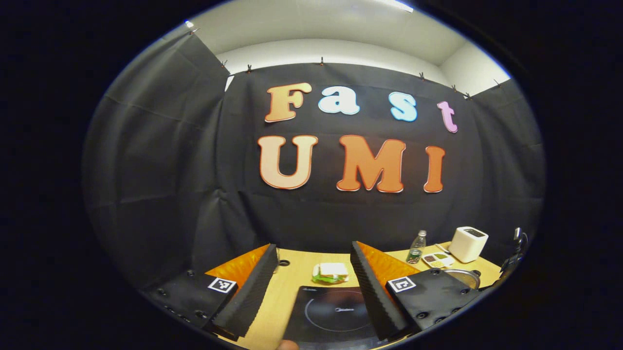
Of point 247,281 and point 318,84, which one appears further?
point 318,84

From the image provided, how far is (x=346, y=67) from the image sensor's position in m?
0.748

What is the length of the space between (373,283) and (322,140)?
73.6 centimetres

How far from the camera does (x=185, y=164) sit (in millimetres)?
535

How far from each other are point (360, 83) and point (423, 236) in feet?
3.127

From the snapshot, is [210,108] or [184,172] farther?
[210,108]

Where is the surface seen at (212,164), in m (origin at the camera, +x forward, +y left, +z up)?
(0.712, 0.526, 0.082)

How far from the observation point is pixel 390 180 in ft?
2.372

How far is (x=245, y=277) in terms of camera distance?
7.9cm

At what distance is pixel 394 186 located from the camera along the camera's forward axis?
0.722 metres

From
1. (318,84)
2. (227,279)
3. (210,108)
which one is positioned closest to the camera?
(227,279)

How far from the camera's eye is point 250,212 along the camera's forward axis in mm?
825

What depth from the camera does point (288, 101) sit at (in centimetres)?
77.3

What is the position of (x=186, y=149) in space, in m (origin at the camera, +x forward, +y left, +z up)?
(0.531, 0.568, 0.143)

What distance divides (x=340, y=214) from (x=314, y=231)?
0.565ft

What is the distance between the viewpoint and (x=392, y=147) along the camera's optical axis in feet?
2.356

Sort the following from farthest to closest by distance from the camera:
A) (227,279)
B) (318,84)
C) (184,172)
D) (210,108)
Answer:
(318,84)
(210,108)
(184,172)
(227,279)

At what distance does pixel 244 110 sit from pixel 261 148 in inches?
12.24

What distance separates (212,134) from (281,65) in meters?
0.686

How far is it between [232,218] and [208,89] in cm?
85.7

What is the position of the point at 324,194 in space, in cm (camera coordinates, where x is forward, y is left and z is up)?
(75.2, -6.9, -9.5)

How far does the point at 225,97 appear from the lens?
0.738 meters
